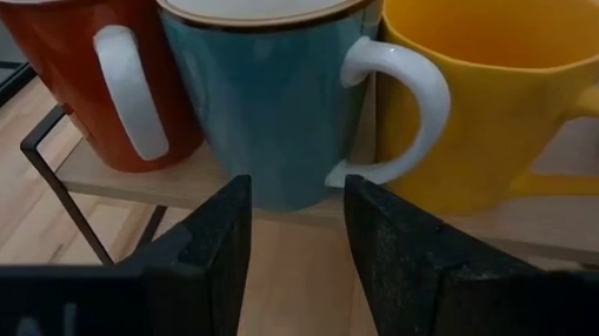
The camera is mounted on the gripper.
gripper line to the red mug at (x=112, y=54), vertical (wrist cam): up: 3 centimetres
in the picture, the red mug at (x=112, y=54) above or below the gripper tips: above
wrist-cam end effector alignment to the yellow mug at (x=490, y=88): right: 7 centimetres, then up: 2 centimetres
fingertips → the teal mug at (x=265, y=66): 5 centimetres
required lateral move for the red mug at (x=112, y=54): left
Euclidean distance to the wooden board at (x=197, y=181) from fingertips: 13 centimetres
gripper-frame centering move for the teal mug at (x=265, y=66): left: 1 centimetre, then up: 3 centimetres
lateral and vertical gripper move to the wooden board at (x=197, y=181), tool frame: left: 5 centimetres, then down: 5 centimetres
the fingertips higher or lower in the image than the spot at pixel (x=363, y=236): higher
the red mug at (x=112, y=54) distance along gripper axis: 5 centimetres
